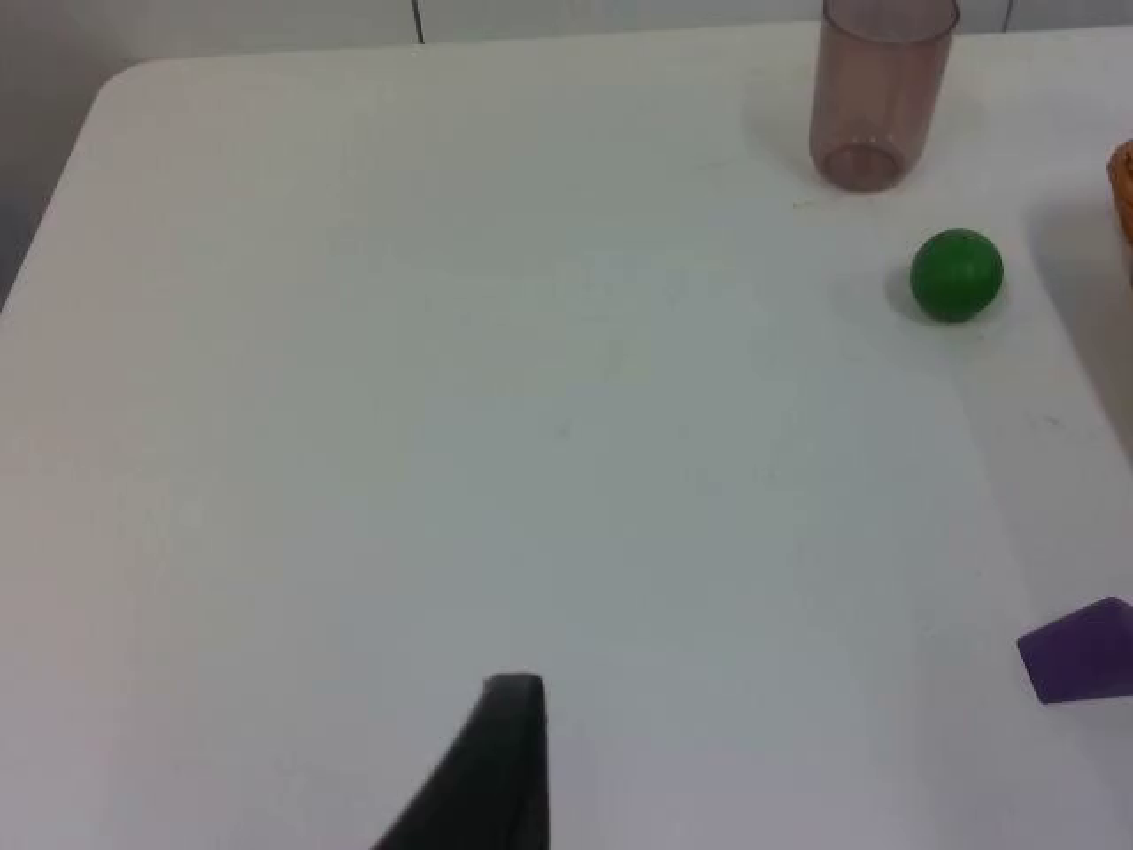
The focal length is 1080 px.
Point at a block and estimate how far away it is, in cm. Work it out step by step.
Position in the image: (1080, 650)
Opposite edges: (1073, 613), (1083, 700)
Size in the image = √((1083 − 1073)² + (700 − 613)²) = 88 px
True size ≈ 3.2 cm
Depth = focal length × true size / size in the image = 1080 × 3.2 / 88 = 39.3 cm
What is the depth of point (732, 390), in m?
0.528
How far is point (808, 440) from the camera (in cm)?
50.6
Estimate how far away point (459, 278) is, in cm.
58.9
